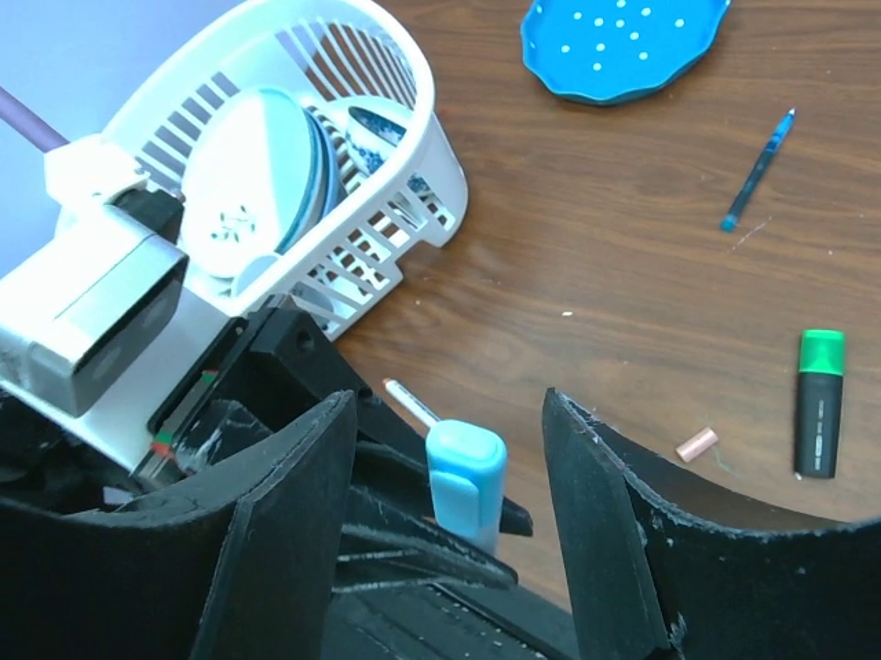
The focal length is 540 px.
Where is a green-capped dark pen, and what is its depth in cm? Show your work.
Location: (819, 402)
Opposite edges: (812, 477), (824, 330)
Size in pixels = √((824 − 812)² + (477 − 330)²) = 147 px
Physical size ≈ 10.5 cm
Distance from the camera = focal length × physical size / size in pixels = 540 × 10.5 / 147 = 38.6 cm
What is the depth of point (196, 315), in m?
0.18
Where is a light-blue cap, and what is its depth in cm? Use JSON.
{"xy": [465, 481], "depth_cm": 15.2}
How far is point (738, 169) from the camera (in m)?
0.46
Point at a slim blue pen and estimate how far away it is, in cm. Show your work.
Location: (757, 171)
Opposite edges: (725, 230), (793, 109)
Size in pixels = √((793 − 725)² + (230 − 109)²) = 139 px
Physical size ≈ 12.1 cm
Distance from the camera = focal length × physical size / size in pixels = 540 × 12.1 / 139 = 47.0 cm
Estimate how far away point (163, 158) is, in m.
0.61
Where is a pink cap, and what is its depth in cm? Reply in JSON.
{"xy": [695, 444], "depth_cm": 40.6}
